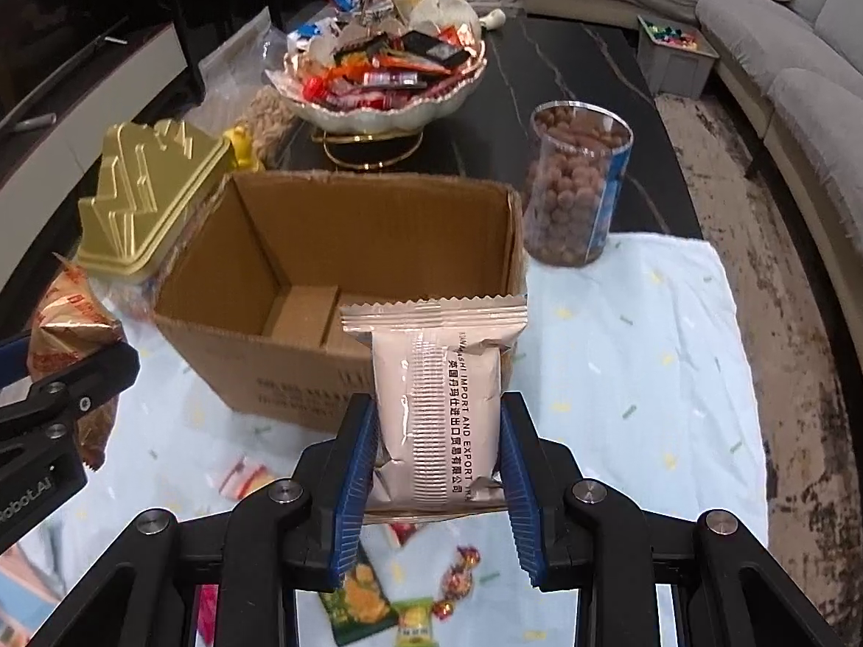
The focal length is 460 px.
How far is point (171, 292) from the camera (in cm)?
27.9
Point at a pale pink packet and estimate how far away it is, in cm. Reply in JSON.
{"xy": [435, 353], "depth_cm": 11.5}
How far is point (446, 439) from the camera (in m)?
0.11
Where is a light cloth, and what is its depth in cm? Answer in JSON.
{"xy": [631, 366], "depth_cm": 38.5}
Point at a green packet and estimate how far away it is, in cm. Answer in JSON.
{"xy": [361, 612], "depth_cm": 26.2}
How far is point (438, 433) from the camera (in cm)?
10.7
